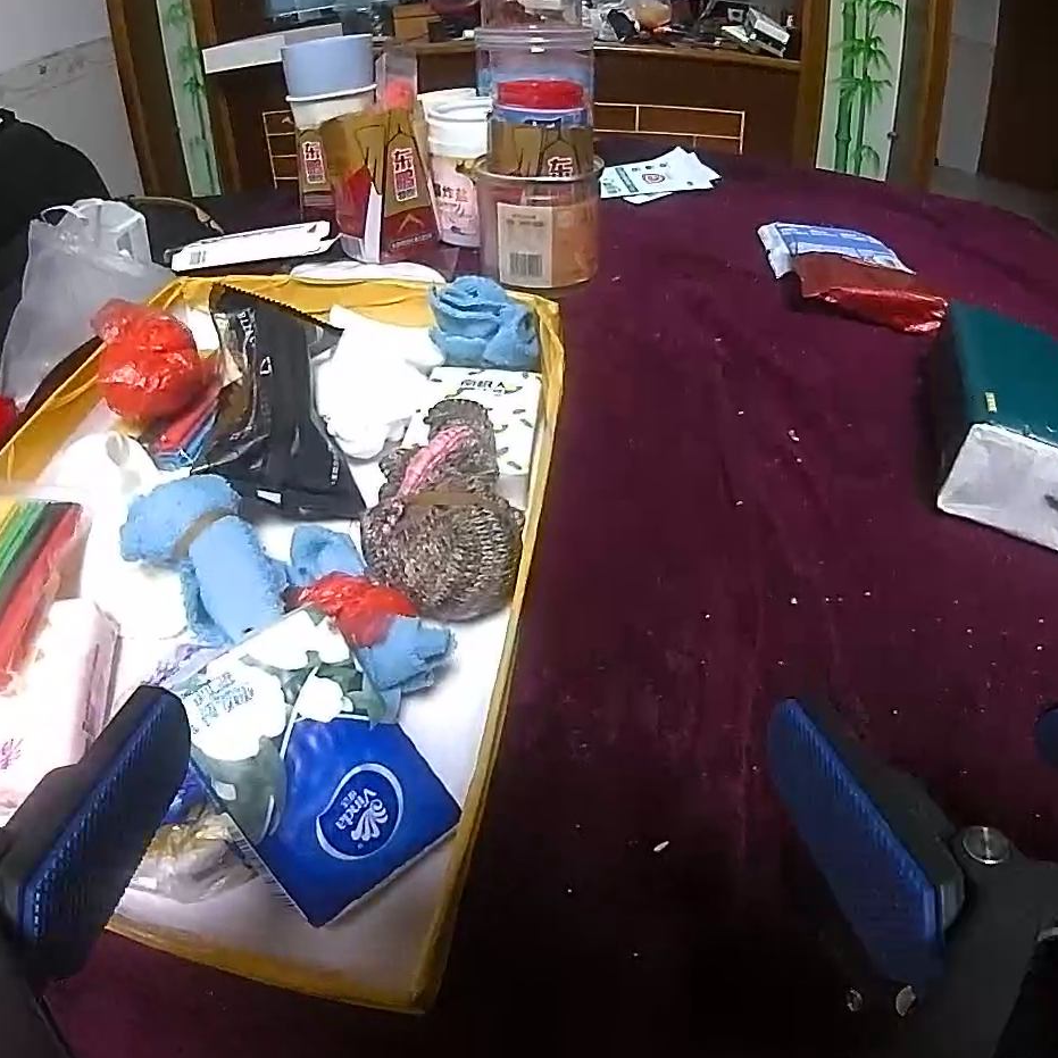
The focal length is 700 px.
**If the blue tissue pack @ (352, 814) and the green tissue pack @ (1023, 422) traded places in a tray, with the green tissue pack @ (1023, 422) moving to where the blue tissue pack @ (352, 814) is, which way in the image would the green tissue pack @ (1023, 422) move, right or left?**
left

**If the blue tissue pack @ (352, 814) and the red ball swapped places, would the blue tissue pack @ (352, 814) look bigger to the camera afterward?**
no

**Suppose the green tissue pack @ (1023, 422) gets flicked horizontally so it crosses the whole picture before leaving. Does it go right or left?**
left

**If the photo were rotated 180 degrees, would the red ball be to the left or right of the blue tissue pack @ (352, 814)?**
right

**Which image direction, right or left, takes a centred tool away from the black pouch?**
right

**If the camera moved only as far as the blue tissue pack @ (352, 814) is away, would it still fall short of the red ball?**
yes

